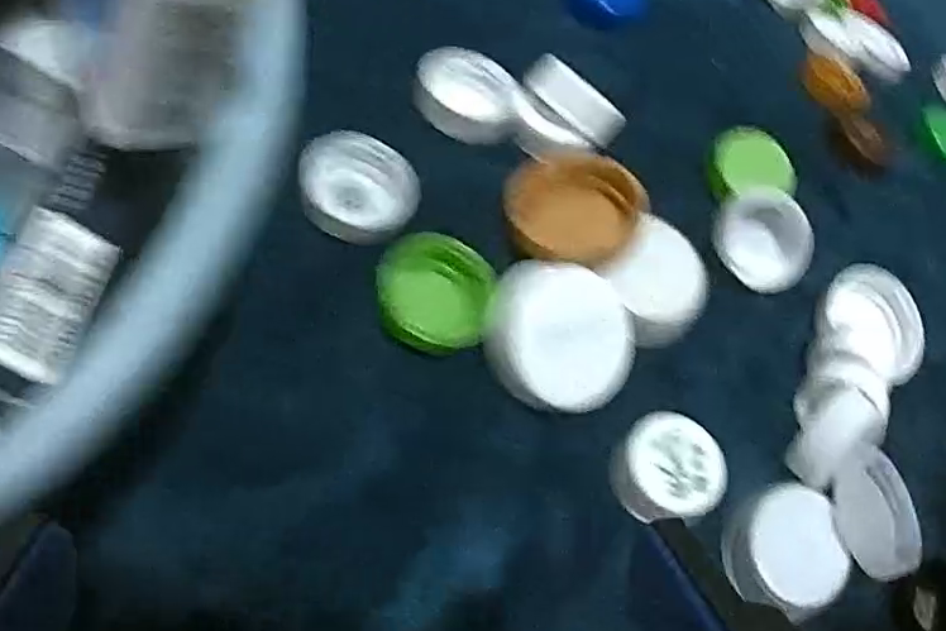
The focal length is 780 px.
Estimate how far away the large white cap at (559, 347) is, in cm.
20.7
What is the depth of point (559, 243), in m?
0.212
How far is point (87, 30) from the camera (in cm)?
12.7
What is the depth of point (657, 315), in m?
0.206
